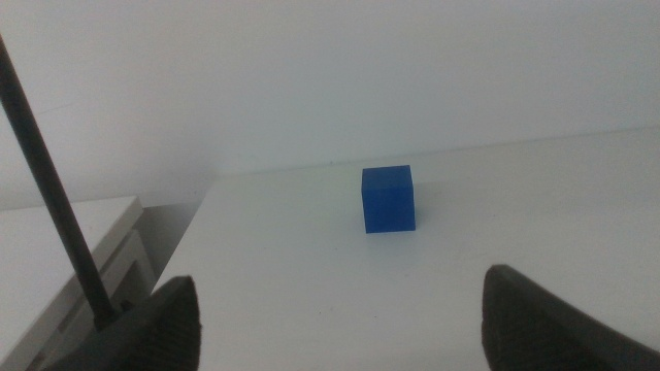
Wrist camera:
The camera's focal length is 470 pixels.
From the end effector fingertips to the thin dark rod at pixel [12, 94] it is 15.3 inches.
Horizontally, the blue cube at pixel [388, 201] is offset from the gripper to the right.
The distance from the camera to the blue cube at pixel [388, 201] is 18.0 inches.
